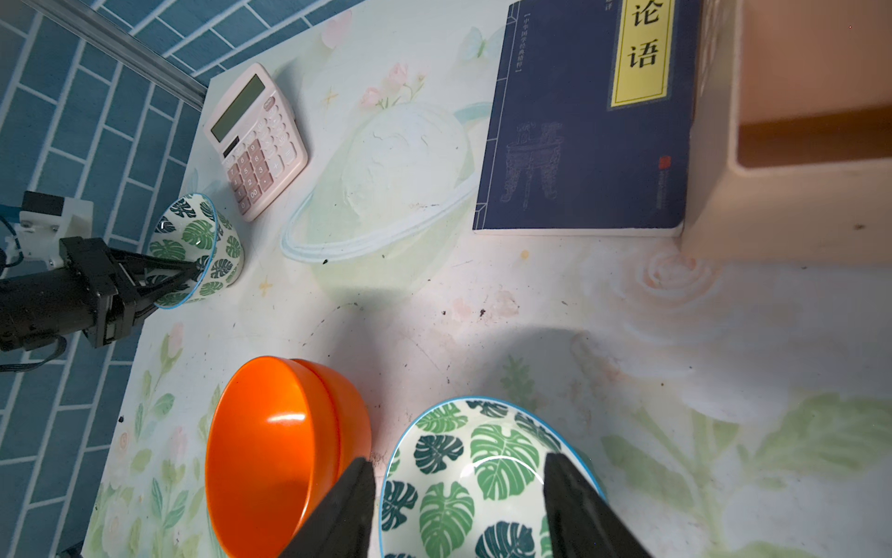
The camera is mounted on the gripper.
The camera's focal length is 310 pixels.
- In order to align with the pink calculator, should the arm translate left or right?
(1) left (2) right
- (1) left
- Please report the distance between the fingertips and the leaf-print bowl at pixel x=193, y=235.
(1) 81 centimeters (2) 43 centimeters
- (2) 43 centimeters
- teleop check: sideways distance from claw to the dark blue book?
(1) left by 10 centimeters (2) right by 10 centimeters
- (2) right by 10 centimeters
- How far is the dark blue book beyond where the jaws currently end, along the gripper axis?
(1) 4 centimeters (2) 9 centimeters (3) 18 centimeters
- (3) 18 centimeters
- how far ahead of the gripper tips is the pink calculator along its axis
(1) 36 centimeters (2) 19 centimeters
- (1) 36 centimeters
